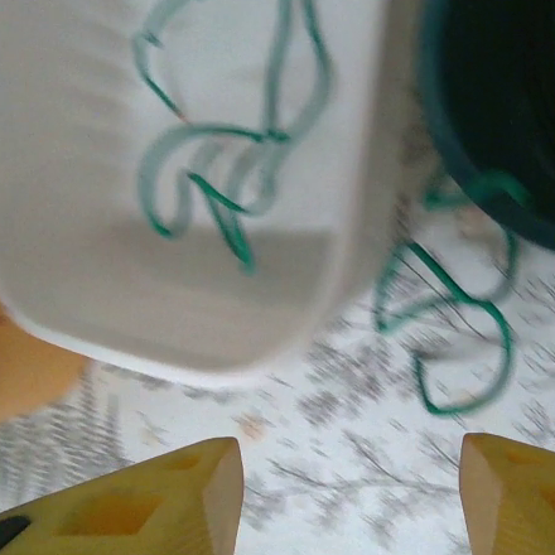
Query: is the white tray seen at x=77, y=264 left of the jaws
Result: yes
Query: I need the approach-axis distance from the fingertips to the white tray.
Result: ~122 millimetres
